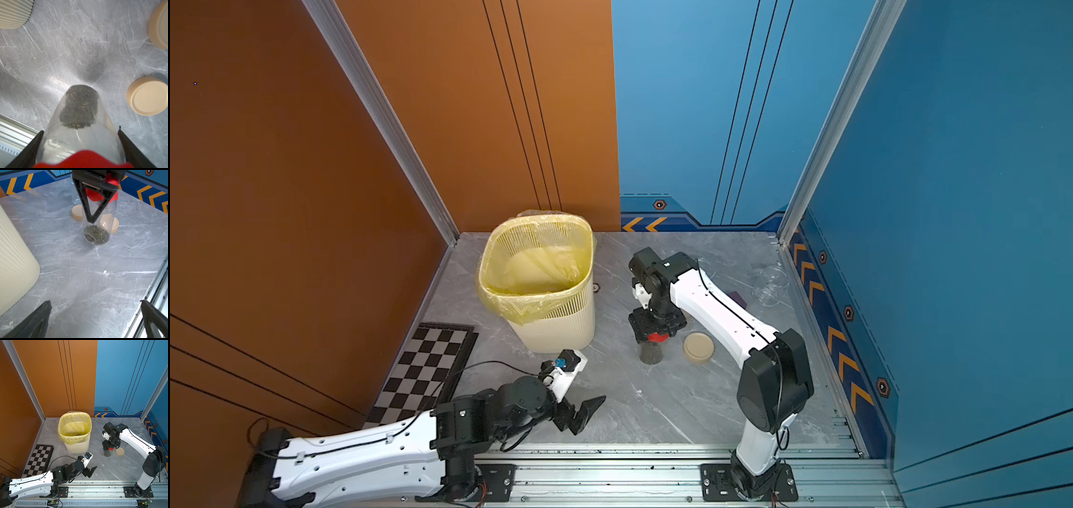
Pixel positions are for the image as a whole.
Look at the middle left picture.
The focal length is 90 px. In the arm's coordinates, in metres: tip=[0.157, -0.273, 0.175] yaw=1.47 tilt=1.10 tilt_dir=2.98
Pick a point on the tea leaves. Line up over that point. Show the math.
Tea leaves: at (96, 236)
Where the gripper would land: (89, 317)
Error right in the picture: about 0.008 m
Error up in the picture: about 0.159 m
Picture right, in the arm's axes = (cos(yaw), sin(yaw)) = (cos(1.47), sin(1.47)) = (0.101, 0.995)
Picture up, in the arm's axes = (-sin(yaw), cos(yaw)) = (-0.995, 0.101)
Move = error right * picture right + error up * picture up = 0.008 * (0.101, 0.995) + 0.159 * (-0.995, 0.101) = (-0.157, 0.024) m
Target = tip + move = (0.157, -0.273) + (-0.157, 0.024) = (0.000, -0.249) m
Length of the move = sqrt((-0.157)^2 + 0.024^2) = 0.159 m
Lined up before the move (within 0.02 m)? 0.159 >= 0.02, so no
